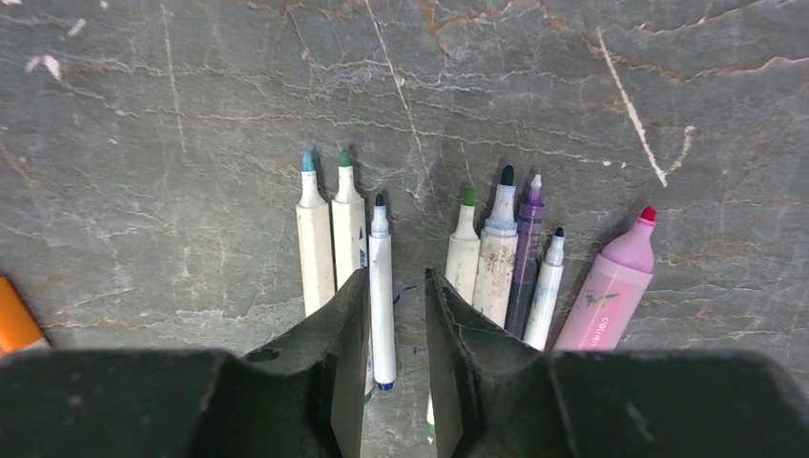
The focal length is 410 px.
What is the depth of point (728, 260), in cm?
18.0
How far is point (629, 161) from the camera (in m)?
0.166
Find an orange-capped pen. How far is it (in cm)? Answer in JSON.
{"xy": [21, 334], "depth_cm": 17.0}
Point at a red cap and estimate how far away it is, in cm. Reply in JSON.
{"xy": [650, 214], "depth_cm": 16.4}
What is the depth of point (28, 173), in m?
0.160
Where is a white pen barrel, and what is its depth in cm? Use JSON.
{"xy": [313, 217], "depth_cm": 16.0}
